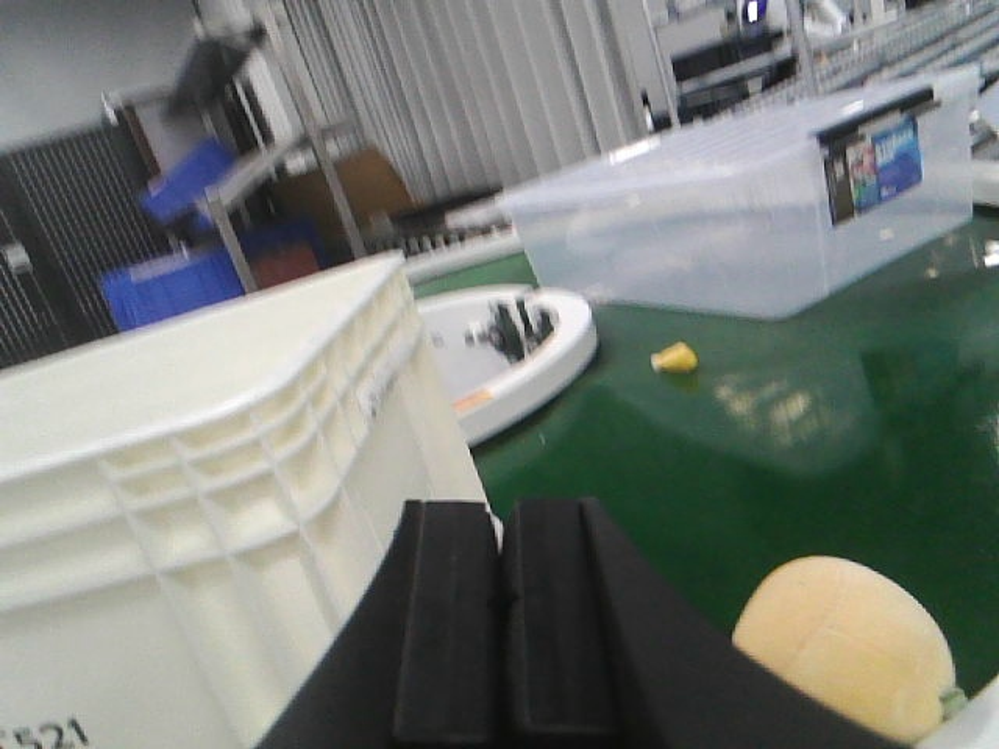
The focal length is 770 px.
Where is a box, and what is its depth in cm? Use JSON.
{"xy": [715, 217], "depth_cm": 83.1}
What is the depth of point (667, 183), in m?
0.858
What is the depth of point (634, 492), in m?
0.577
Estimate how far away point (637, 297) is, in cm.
104.6
